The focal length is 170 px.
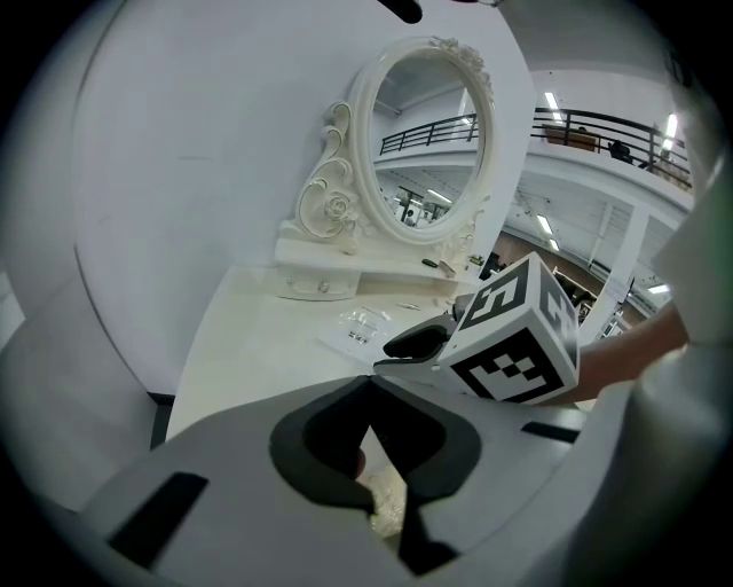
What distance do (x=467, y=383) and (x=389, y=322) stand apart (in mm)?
274

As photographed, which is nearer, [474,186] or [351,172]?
[351,172]

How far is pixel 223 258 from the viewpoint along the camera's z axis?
35.7 centimetres

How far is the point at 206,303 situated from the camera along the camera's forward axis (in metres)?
0.382

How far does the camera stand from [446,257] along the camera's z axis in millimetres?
622

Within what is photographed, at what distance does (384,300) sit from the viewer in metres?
0.444

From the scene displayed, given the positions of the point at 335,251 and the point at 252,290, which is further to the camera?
the point at 335,251

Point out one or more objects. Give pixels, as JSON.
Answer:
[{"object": "ornate oval mirror", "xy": [424, 150]}]

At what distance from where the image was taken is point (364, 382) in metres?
0.096

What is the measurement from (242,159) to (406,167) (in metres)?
5.369

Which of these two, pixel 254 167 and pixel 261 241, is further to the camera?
pixel 261 241

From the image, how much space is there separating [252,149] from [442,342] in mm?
501

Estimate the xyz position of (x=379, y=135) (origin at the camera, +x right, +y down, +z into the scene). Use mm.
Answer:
(461, -5330, 4683)

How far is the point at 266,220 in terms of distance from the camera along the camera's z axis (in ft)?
1.189

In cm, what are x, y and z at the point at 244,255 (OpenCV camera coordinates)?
(-30.4, -9.4, 37.7)

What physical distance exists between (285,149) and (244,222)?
19.3 cm

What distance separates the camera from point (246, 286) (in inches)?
12.90

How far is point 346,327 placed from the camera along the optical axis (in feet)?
1.028
